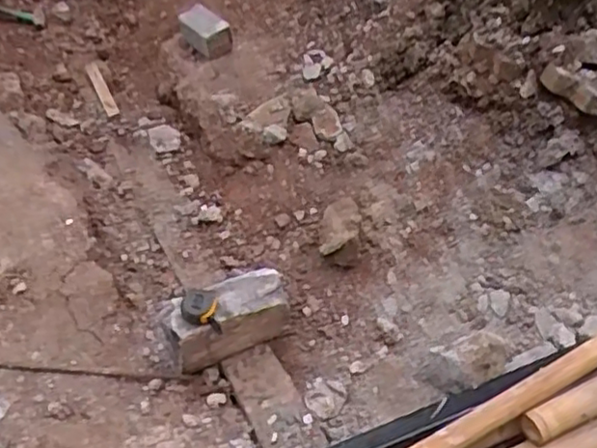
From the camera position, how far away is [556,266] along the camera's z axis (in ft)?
6.07

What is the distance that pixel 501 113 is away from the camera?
2.04 m

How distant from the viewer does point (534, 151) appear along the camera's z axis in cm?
198.8

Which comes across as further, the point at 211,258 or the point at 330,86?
the point at 330,86

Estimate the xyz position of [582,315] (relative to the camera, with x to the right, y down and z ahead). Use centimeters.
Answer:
(74.7, 24.0, 177.8)

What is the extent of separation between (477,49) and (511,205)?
0.52 m

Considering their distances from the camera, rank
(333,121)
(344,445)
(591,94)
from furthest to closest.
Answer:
(333,121)
(591,94)
(344,445)

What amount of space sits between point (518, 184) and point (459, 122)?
0.868 ft

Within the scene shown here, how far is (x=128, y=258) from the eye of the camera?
1.99 m

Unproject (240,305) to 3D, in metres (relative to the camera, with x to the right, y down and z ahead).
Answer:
(-0.138, 0.195, 1.639)

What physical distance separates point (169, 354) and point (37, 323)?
0.33 m

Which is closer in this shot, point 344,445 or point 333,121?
point 344,445

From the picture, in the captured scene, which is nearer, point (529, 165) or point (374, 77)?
point (529, 165)

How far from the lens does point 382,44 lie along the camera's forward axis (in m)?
2.34

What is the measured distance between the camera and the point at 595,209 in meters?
1.91

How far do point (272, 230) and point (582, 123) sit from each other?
3.106 ft

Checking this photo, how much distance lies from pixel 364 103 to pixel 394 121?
0.447 ft

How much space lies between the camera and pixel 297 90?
2382mm

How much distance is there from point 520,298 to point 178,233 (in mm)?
1027

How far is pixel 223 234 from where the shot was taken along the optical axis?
203.1 cm

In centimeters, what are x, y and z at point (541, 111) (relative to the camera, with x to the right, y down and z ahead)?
(71.6, -33.1, 199.0)

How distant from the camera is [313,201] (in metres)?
2.02

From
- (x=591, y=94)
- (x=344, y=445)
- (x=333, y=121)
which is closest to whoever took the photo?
(x=344, y=445)
